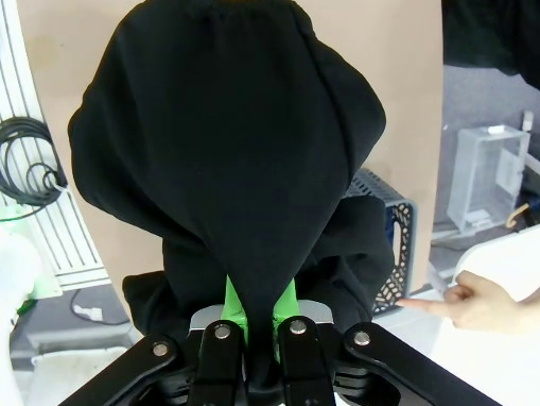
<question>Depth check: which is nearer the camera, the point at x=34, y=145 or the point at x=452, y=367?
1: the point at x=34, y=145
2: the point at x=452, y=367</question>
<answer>1</answer>
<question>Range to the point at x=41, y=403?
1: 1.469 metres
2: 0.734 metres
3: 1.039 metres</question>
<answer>1</answer>
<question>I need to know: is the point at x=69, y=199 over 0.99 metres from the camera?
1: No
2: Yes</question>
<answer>1</answer>
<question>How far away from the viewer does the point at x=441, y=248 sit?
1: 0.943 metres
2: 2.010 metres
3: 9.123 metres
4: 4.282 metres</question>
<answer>2</answer>
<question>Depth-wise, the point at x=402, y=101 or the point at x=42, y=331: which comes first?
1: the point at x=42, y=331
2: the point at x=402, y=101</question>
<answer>2</answer>
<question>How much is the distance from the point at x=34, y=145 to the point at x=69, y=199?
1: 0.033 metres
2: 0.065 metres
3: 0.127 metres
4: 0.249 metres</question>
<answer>3</answer>
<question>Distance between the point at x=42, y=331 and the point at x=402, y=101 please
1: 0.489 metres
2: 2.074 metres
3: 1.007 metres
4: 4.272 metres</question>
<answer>2</answer>
